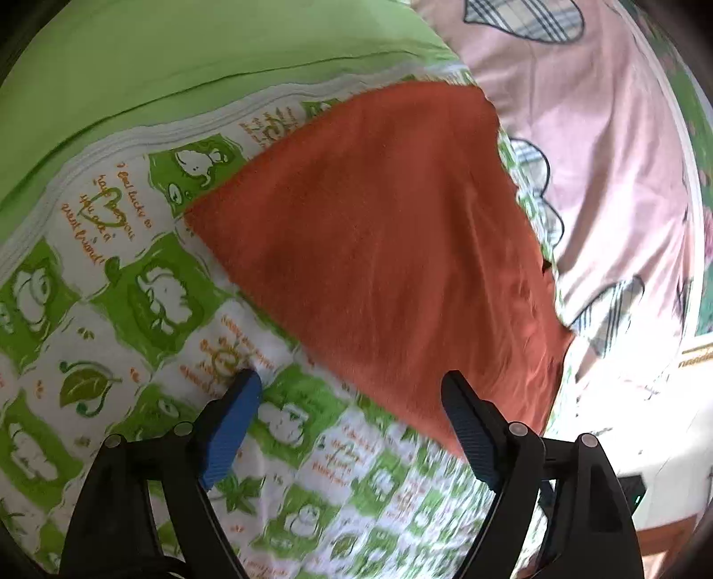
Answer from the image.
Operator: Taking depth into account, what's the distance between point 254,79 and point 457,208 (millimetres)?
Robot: 174
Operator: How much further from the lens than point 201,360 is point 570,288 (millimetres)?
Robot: 311
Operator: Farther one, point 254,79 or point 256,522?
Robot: point 254,79
